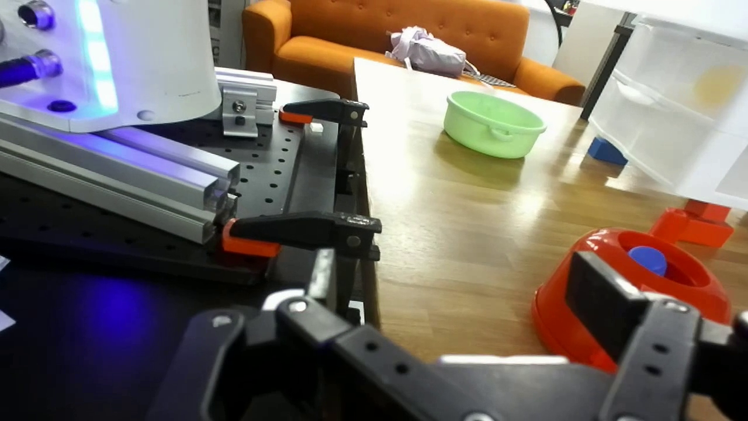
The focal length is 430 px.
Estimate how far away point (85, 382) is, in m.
0.207
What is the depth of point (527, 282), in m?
0.372
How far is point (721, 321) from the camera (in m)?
0.258
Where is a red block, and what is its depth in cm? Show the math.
Position in the image: (706, 233)
Opposite edges: (688, 242), (696, 214)
Size in the image = sqrt((696 - 688)**2 + (242 - 214)**2) = 29 px
Real size ~ 3.5 cm
Distance from the camera = focal length * real size / size in the image = 430 * 3.5 / 29 = 51.9 cm
